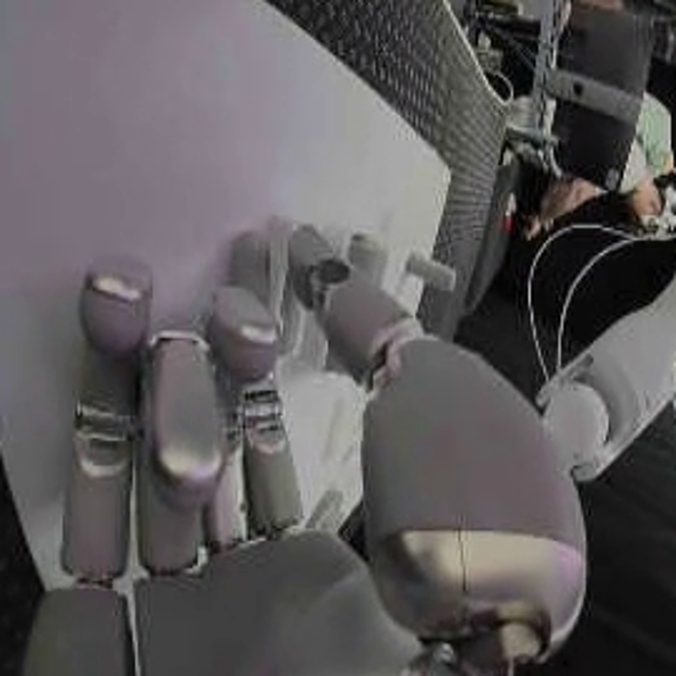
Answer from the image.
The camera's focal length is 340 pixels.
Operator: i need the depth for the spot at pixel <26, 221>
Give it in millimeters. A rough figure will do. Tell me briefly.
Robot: The camera is 60 mm from the spot at pixel <26, 221>.
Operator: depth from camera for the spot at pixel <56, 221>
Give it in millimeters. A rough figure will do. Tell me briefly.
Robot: I'd estimate 67 mm.
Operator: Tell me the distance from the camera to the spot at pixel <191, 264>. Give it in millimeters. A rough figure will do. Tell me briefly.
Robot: 111 mm or so.
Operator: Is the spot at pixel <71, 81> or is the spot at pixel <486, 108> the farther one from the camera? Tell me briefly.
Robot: The spot at pixel <486, 108> is further away.
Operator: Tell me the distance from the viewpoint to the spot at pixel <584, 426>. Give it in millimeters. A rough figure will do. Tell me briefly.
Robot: 317 mm or so.
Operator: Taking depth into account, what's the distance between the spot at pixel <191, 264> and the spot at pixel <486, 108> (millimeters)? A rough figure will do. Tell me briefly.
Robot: approx 492 mm
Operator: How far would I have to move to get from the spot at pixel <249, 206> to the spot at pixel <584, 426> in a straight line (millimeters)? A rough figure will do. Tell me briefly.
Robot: ~386 mm
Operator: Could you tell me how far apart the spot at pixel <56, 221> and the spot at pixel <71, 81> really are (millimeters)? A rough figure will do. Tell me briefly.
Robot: I'd say 30 mm.
